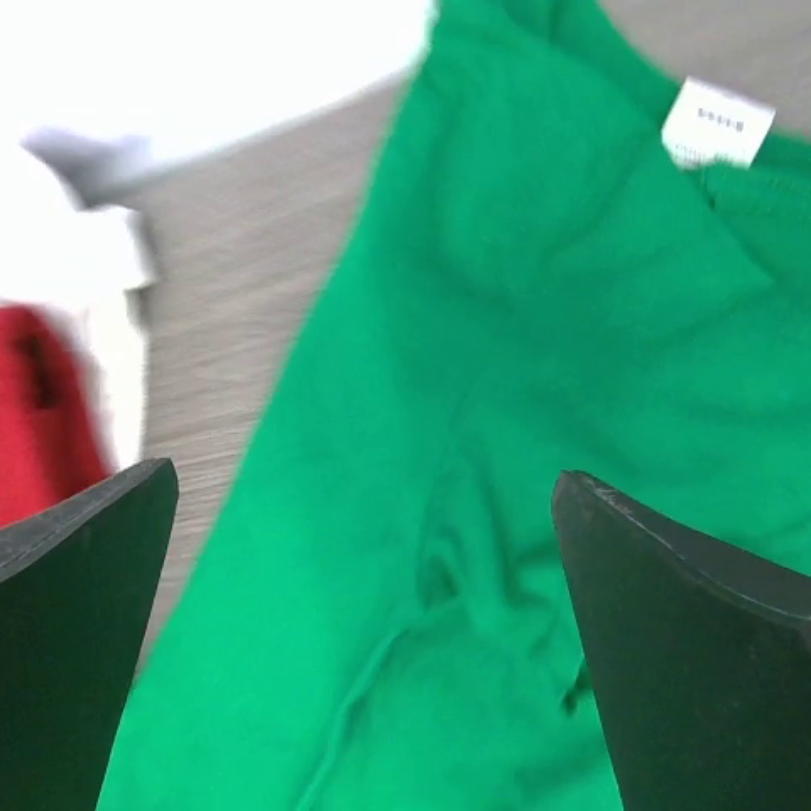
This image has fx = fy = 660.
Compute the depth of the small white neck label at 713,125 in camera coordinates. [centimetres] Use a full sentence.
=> The small white neck label at 713,125 has a depth from the camera of 23.3 cm.
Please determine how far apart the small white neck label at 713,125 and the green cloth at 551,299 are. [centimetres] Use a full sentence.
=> The estimated distance from the green cloth at 551,299 to the small white neck label at 713,125 is 8.2 cm.
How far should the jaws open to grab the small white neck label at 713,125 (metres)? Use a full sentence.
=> To grasp the small white neck label at 713,125, the gripper must open about 0.032 m.
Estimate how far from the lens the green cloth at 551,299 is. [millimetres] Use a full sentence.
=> Measured from the camera, the green cloth at 551,299 is 253 mm away.
